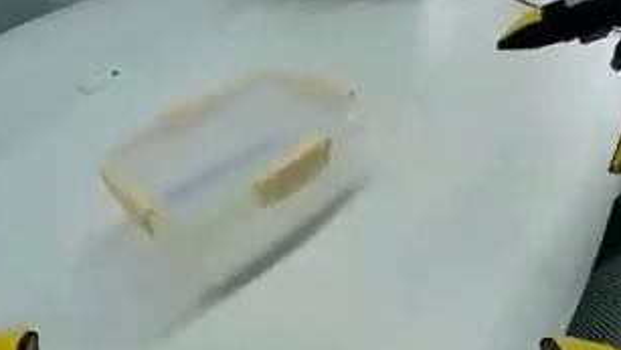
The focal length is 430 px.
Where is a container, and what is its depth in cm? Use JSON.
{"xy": [255, 197], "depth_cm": 24.5}
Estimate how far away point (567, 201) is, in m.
0.30
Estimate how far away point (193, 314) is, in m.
0.25
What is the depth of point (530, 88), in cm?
47.0
